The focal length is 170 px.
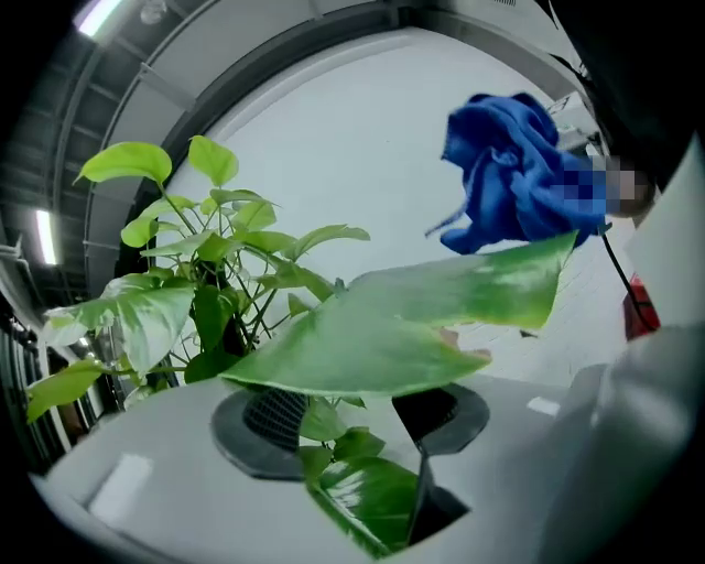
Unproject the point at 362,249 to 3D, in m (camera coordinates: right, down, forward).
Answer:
(0.040, -0.102, 0.560)

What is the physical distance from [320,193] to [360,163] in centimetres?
20.2

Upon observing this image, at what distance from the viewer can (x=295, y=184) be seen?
65.0cm

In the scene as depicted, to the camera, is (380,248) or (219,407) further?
(380,248)

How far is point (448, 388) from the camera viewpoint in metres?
0.065

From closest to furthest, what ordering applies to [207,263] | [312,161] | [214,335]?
[214,335] → [207,263] → [312,161]

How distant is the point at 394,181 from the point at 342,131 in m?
0.385

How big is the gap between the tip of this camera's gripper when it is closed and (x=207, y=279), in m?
0.358

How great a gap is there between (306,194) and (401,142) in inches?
17.50

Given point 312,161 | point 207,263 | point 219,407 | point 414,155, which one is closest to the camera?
point 219,407

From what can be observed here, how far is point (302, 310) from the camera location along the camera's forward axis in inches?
16.99

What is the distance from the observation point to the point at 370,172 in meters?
0.568

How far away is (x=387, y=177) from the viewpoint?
0.551 meters

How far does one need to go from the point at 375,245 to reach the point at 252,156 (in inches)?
35.89

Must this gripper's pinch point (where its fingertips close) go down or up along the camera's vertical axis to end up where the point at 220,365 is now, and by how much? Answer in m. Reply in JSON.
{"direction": "down", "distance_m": 0.095}

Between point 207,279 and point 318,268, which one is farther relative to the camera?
point 318,268

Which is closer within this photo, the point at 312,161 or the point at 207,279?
the point at 207,279

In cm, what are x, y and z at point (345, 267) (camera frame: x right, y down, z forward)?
(-2.1, -4.2, 57.1)

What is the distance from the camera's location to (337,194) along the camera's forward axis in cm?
59.6

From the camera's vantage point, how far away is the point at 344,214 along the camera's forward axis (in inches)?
22.99

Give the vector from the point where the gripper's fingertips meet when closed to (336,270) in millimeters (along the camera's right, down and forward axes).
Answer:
(-60, -84, 467)

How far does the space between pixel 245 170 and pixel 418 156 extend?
0.914 m

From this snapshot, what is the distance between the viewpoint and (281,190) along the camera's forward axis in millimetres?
669

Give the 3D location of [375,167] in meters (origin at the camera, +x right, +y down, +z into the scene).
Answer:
(0.091, -0.428, 0.564)

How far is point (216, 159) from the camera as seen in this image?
0.670 ft

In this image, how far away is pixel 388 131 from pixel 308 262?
0.650m

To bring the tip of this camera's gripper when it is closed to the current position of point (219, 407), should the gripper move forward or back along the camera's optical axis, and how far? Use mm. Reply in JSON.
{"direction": "back", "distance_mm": 64}
